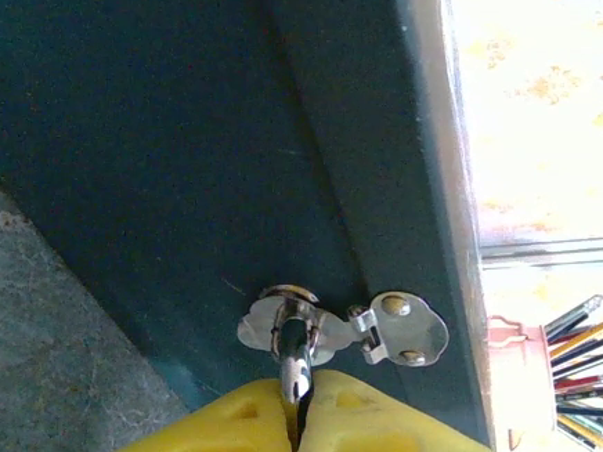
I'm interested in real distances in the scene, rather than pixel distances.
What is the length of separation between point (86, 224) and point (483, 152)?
0.641 meters

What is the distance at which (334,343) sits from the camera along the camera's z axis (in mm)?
102

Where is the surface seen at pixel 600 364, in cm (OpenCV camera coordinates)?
(24.6, 11.3, 45.0)

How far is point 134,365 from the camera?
0.412 ft

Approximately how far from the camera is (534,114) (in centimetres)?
60.9

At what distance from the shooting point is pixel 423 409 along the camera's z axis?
0.119m

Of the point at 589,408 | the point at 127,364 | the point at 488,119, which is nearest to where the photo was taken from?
the point at 127,364

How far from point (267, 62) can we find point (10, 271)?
0.205ft

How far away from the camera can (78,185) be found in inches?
3.49

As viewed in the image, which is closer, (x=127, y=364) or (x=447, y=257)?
(x=447, y=257)

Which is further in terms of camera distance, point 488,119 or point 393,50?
point 488,119

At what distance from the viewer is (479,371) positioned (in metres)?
0.109

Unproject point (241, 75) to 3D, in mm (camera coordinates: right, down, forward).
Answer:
(-8, -19, 67)

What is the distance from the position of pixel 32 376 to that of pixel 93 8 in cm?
6.7

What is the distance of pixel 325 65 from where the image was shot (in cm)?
6.4

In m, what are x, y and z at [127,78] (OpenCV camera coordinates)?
(-0.023, -0.020, 0.071)

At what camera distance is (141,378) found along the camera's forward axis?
5.01 inches

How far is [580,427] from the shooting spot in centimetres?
48.4

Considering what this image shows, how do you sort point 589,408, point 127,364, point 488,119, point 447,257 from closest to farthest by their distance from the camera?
point 447,257
point 127,364
point 589,408
point 488,119

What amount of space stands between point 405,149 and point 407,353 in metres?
0.048

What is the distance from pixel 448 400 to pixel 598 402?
0.412 metres

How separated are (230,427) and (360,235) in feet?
0.109

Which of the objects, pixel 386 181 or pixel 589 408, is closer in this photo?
pixel 386 181
